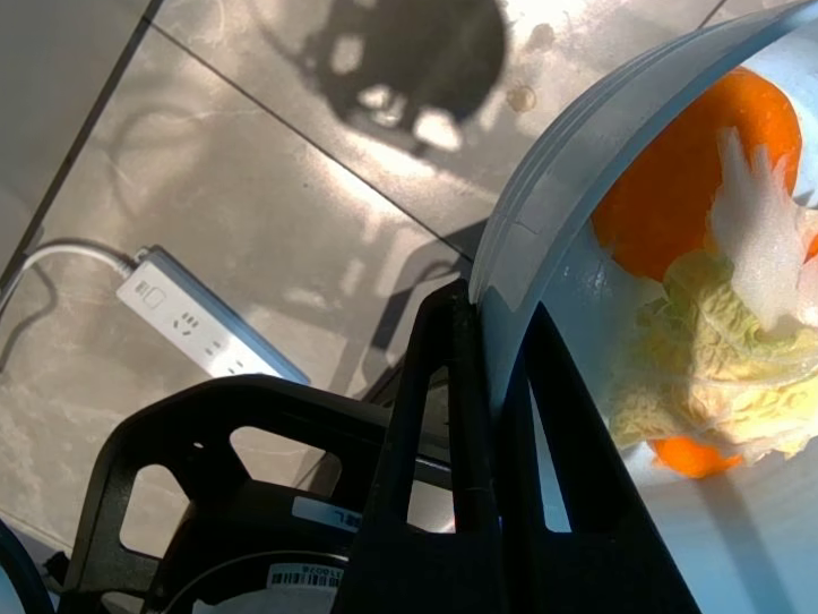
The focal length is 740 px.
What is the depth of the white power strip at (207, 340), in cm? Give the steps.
Actual size ≈ 6.3 cm
Edge pixels: (192, 358), (233, 310)
Apparent size = √((233 - 192)² + (358 - 310)²) = 63 px
Distance = focal length · actual size / apparent size = 740 · 6.3 / 63 = 74.0 cm
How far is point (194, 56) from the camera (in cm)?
63.5
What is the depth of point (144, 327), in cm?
75.4
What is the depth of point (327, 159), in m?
0.672
